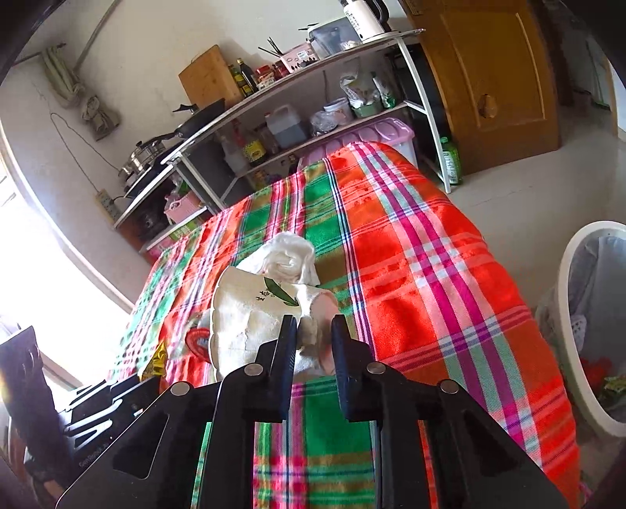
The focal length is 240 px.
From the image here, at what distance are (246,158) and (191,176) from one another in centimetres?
34.6

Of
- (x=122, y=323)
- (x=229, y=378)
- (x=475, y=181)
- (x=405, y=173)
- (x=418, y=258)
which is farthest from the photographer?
(x=122, y=323)

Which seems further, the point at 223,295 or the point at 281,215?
the point at 281,215

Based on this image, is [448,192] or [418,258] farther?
[448,192]

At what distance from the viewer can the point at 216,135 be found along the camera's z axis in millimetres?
1117

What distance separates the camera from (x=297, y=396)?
15.2 centimetres

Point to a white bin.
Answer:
(567, 293)

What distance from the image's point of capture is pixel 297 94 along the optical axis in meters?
1.049

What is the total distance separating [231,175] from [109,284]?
0.994 meters

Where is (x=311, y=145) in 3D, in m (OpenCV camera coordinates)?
(0.000, -0.606, 1.132)

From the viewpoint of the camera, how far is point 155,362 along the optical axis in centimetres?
16.6

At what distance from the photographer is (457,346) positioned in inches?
4.80

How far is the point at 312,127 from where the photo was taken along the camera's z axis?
1.090m

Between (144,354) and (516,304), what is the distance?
44.1cm

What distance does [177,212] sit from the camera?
41.51 inches

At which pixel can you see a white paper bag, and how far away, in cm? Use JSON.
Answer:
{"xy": [250, 313], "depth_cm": 13.9}

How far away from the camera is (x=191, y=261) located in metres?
0.407

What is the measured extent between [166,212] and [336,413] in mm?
1245

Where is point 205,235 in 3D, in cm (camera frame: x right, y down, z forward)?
(-21.9, -5.7, 46.3)
